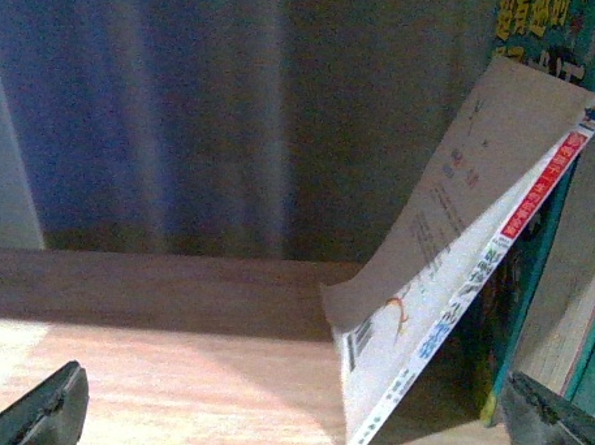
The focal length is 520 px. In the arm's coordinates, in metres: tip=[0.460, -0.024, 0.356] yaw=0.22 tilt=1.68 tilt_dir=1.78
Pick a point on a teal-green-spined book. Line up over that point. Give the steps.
Teal-green-spined book: at (553, 34)
Spot straight below the gripper: below the picture
Offset right in the picture: about 0.137 m
Offset up in the picture: about 0.179 m
Picture right, in the arm's axes = (cos(yaw), sin(yaw)) = (cos(0.22), sin(0.22)) = (0.976, 0.218)
Picture up, in the arm's axes = (-sin(yaw), cos(yaw)) = (-0.218, 0.976)
Move = offset right * picture right + offset up * picture up = 0.137 * (0.976, 0.218) + 0.179 * (-0.218, 0.976) = (0.095, 0.205) m
Goal = tip + move = (0.460, -0.024) + (0.095, 0.205) = (0.555, 0.181) m
Length of the move = sqrt(0.095^2 + 0.205^2) = 0.226 m
Lined up to begin with (within 0.02 m)? 0.226 >= 0.02, so no
